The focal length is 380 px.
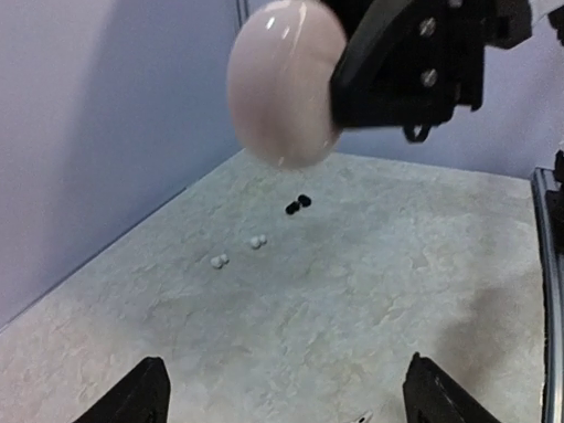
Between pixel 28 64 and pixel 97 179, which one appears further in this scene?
pixel 97 179

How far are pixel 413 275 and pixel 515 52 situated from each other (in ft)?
1.681

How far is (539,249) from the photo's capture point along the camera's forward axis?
513mm

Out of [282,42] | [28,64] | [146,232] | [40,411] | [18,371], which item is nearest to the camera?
[282,42]

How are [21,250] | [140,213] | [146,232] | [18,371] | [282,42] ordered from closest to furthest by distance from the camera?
[282,42] < [18,371] < [21,250] < [146,232] < [140,213]

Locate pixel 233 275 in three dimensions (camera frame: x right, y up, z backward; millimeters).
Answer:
(-72, -96, -553)

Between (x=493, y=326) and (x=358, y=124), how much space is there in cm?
42.1

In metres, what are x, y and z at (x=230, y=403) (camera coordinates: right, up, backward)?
(-0.056, -0.209, -0.370)

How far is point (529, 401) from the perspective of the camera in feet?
1.011

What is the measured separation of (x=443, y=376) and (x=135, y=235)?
66.4 cm

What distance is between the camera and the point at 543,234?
0.540 meters

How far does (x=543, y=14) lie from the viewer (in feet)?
0.811

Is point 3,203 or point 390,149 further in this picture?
point 390,149

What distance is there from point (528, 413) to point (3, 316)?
0.732 metres

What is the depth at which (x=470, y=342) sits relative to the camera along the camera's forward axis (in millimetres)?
392

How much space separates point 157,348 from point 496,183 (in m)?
0.686

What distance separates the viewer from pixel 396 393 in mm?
357

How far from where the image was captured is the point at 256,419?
0.352m

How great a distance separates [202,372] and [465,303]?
1.119ft

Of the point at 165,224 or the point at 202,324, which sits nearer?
the point at 202,324

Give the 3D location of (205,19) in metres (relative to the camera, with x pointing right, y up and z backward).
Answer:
(-0.177, 0.440, -0.776)

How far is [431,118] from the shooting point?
0.458 ft

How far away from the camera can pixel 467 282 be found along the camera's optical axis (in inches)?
18.76
